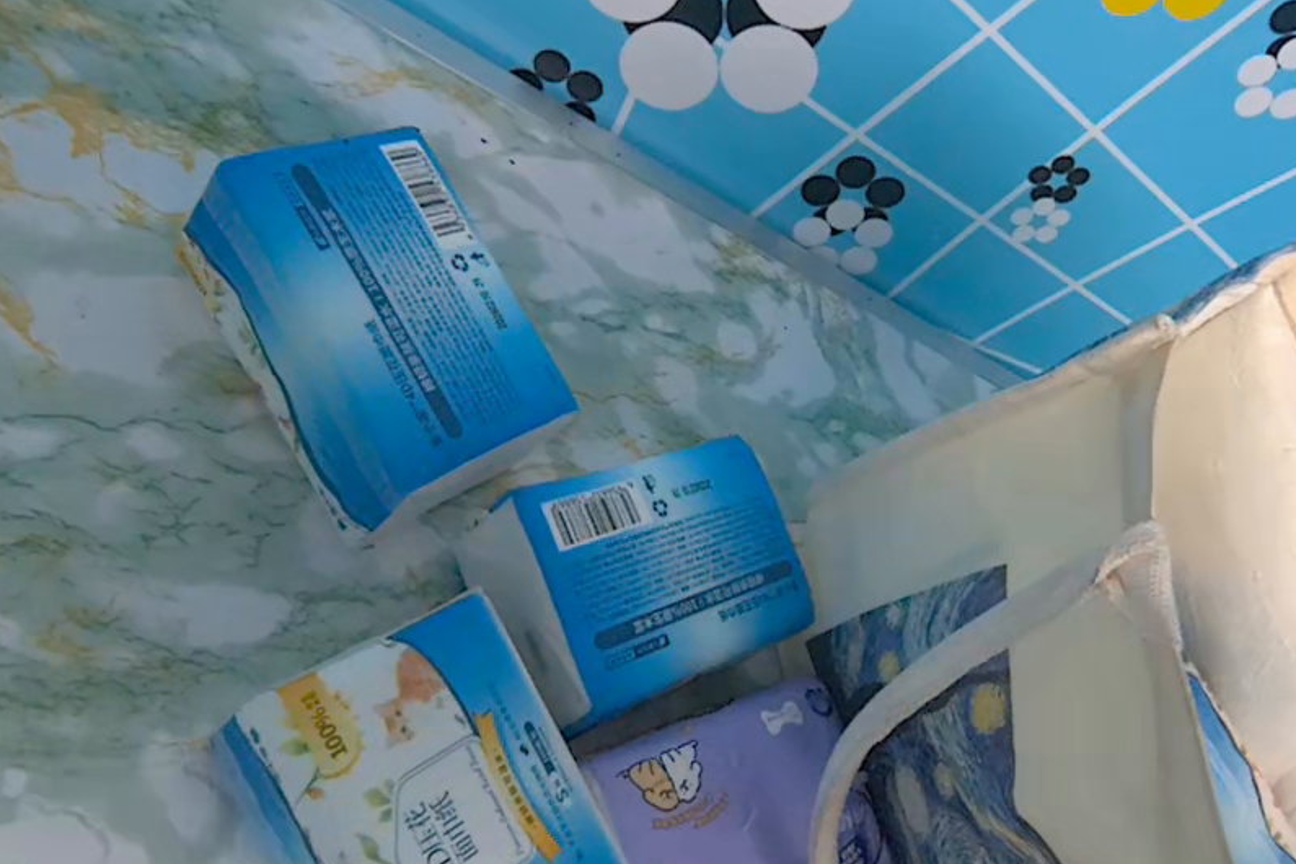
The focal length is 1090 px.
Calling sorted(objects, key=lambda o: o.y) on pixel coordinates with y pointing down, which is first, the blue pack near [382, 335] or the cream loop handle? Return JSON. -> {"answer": "the blue pack"}
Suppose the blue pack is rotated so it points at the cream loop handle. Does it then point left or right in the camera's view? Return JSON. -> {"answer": "right"}
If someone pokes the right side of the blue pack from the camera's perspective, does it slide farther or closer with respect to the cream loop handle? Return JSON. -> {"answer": "farther"}
